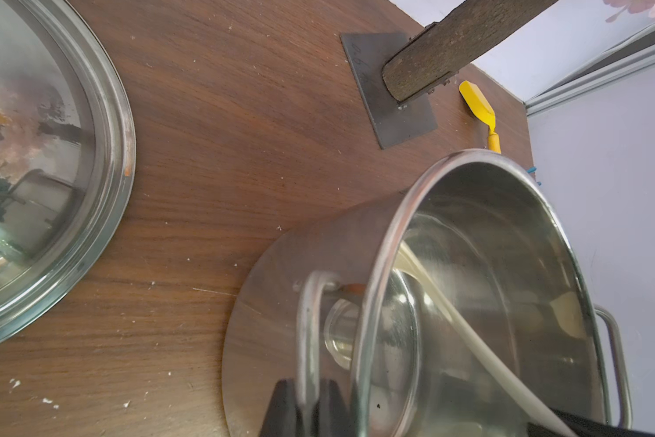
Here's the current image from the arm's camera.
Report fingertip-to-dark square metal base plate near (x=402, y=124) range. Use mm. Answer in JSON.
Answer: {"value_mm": 393}
